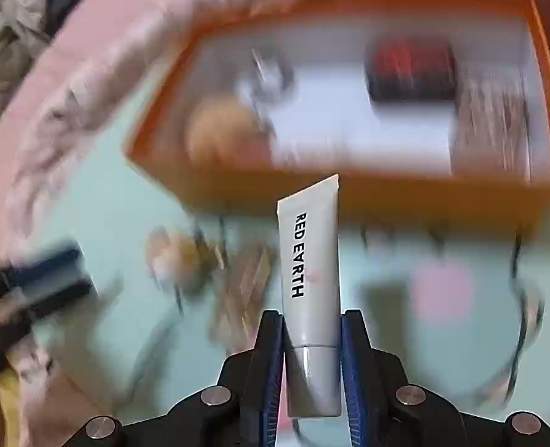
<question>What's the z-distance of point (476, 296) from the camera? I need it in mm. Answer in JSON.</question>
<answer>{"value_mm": 177}</answer>
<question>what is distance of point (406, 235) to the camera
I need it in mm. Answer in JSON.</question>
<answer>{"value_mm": 204}</answer>
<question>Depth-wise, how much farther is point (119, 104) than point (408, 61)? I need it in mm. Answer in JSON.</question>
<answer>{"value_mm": 222}</answer>
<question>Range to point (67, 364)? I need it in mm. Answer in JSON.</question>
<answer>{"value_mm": 260}</answer>
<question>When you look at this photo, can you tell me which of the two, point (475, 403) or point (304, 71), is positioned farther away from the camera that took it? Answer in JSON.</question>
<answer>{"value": "point (304, 71)"}</answer>
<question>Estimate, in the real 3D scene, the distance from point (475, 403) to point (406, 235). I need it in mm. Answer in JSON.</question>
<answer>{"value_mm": 101}</answer>
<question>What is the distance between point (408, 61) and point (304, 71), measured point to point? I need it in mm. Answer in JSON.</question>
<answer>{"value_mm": 86}</answer>
